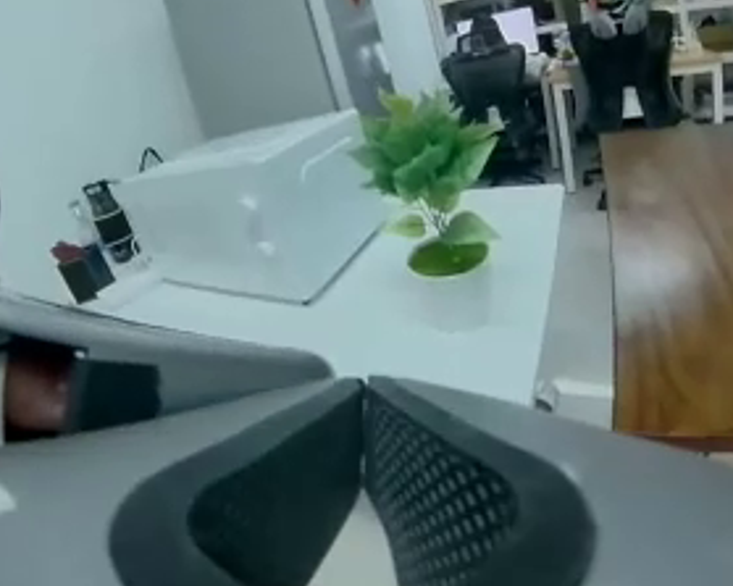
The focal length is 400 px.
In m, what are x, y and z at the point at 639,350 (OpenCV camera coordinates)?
(0.315, 0.083, 0.425)

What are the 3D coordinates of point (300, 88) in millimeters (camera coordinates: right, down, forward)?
(-186, -555, 981)

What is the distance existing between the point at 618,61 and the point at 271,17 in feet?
5.458

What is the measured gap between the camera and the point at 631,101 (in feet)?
5.368

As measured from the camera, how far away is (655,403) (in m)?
0.368

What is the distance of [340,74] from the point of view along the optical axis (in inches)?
37.03

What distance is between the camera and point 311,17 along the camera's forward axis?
854 millimetres

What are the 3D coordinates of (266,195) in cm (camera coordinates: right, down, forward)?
(-14.1, -13.2, 53.6)

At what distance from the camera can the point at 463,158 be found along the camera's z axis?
0.410m

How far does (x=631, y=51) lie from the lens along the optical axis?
4.669 ft

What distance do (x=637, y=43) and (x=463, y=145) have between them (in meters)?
1.795

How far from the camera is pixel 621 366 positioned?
1.380 ft

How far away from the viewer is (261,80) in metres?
1.001

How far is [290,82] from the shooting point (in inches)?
38.59
